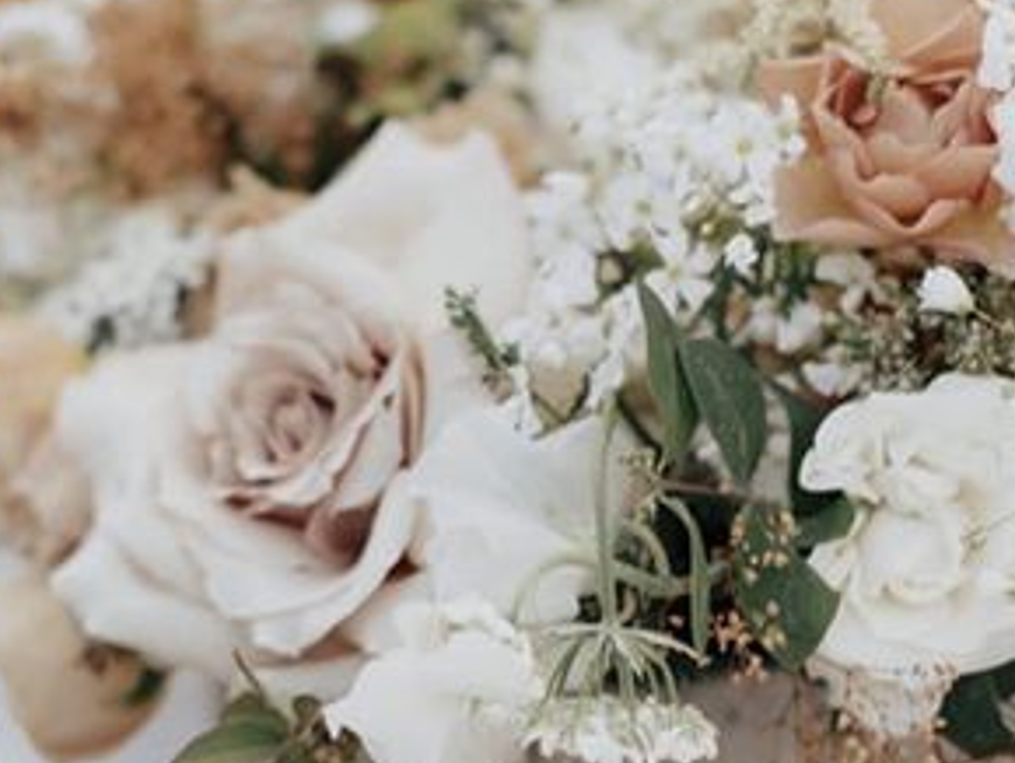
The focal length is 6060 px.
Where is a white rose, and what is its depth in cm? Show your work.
Location: (292, 418)
Edges: (131, 649), (481, 138)
Span in pixels = √((481 - 131)² + (649 - 138)²) = 619 px
Actual span ≈ 10.8 cm
Depth = focal length × actual span / span in pixels = 6060 × 10.8 / 619 = 105.7 cm
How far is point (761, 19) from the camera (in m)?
1.071
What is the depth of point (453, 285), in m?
1.051
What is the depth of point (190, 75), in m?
1.150
